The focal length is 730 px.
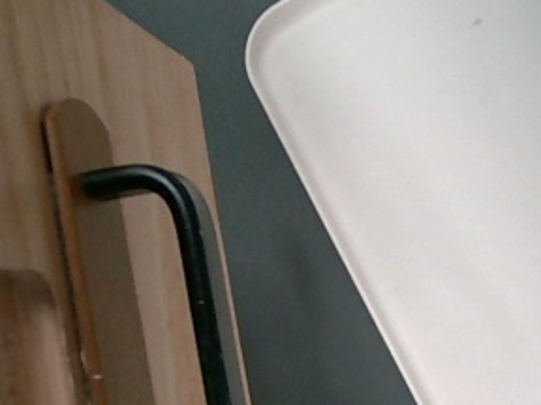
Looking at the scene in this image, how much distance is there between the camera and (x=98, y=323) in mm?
197

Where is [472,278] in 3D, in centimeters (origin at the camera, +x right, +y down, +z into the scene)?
(12.2, 4.6, 42.7)

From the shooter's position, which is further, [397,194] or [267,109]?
[267,109]

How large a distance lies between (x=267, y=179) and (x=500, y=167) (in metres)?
0.15

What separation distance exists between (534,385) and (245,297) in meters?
0.19

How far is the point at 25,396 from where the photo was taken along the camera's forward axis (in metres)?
0.18

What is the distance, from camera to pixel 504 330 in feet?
1.37

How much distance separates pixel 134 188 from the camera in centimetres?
21.1

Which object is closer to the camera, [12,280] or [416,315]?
[12,280]

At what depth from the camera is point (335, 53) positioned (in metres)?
0.47

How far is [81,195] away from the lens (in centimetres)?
20.7

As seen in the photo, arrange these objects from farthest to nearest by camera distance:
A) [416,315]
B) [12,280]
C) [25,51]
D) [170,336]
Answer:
[416,315] → [170,336] → [25,51] → [12,280]

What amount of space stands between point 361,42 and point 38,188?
1.003 ft

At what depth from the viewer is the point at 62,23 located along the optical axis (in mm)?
229

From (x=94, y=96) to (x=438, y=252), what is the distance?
25.8 centimetres

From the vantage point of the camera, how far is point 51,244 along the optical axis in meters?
0.20

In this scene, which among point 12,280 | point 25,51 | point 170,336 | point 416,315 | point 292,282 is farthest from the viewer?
point 292,282

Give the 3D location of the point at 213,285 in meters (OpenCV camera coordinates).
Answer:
(-0.015, 0.023, 0.202)

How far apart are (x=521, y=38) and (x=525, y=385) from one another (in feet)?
0.69

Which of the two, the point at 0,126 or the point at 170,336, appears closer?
the point at 0,126

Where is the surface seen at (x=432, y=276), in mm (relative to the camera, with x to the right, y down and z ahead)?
(99, 45, 435)

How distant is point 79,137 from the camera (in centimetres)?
21.6

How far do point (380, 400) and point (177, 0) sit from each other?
0.29m
